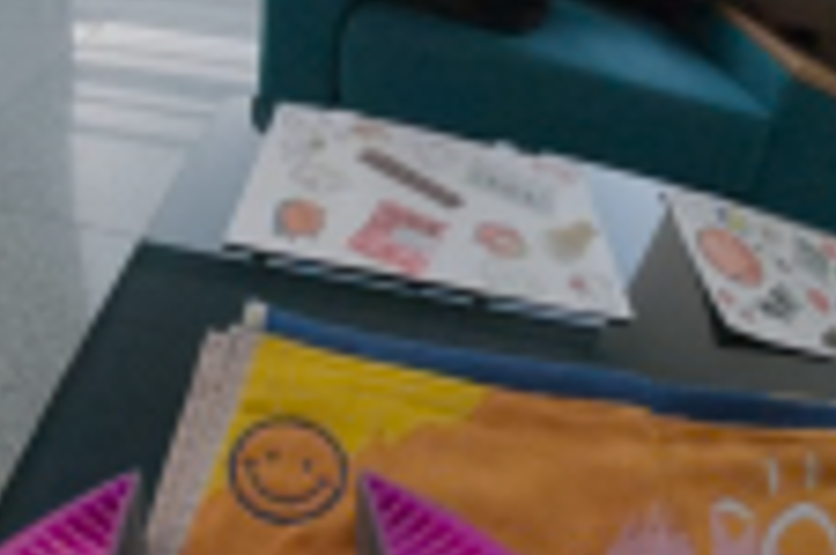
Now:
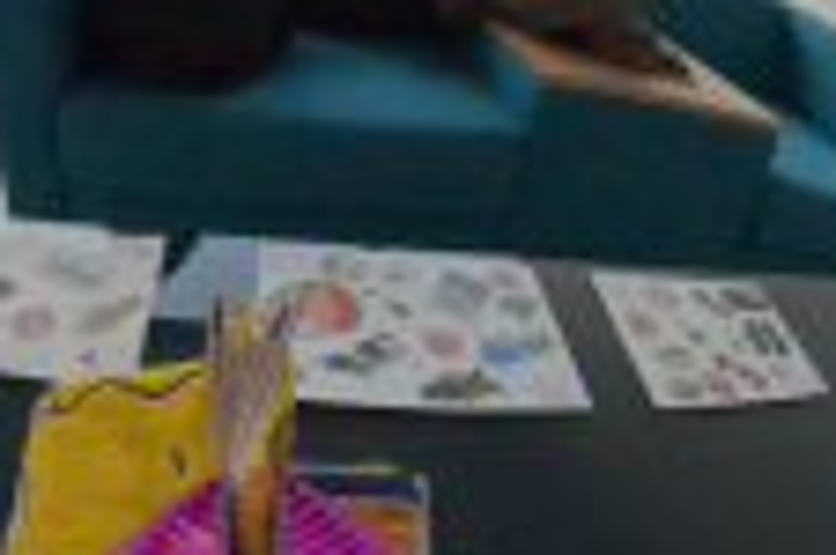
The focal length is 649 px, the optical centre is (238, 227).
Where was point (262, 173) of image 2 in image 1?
[551, 122]
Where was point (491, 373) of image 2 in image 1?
out of view
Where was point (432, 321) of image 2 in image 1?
[805, 280]
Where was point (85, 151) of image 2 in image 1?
[369, 73]
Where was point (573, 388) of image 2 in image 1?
out of view
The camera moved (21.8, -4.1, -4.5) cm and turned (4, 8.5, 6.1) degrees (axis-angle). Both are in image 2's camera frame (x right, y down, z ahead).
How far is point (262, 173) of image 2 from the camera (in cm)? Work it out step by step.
Match in image 1: (551, 122)
Lens distortion: too large to triangulate
Depth by eye: about 79.3 cm
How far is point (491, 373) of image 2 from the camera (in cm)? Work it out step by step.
Match in image 1: out of view, so can't triangulate
Depth by eye: about 37.0 cm
